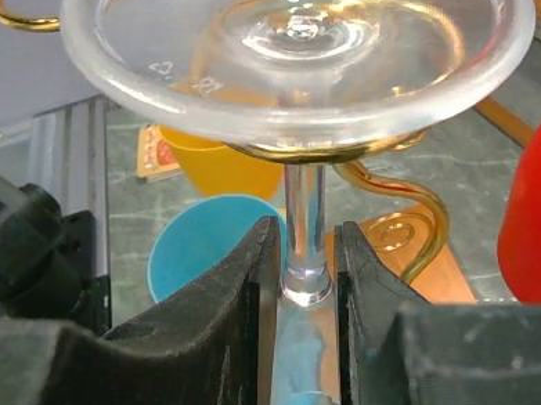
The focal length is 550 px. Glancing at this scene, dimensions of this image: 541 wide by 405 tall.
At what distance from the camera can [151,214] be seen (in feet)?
1.85

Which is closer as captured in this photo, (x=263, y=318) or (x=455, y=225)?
(x=263, y=318)

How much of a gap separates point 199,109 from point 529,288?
0.651 ft

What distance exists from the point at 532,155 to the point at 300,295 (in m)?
0.13

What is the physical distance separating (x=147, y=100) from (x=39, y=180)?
60.9cm

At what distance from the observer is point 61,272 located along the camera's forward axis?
0.47 m

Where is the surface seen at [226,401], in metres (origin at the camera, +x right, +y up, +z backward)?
(-0.007, -0.031, -0.090)

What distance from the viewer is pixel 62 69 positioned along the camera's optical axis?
0.67 m

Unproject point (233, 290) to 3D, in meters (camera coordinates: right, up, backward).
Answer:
(-0.006, -0.015, -0.096)

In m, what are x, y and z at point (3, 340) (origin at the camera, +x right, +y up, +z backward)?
(-0.017, -0.009, -0.037)

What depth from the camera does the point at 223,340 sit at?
0.281ft

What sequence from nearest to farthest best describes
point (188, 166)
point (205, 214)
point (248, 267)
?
point (248, 267), point (205, 214), point (188, 166)

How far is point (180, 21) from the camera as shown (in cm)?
8.2

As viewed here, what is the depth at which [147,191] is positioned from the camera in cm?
58.5

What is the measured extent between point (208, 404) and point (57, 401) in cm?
3.7

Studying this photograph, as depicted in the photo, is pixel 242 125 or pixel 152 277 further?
pixel 152 277

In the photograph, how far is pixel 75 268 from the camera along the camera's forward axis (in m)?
0.51

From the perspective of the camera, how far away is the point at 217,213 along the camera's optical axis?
0.33m

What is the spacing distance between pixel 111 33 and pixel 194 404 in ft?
0.17

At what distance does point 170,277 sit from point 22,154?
43.2cm

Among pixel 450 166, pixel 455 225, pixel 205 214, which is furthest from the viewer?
pixel 450 166

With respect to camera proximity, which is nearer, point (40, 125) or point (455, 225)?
point (455, 225)

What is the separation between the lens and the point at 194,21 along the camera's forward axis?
0.08 meters
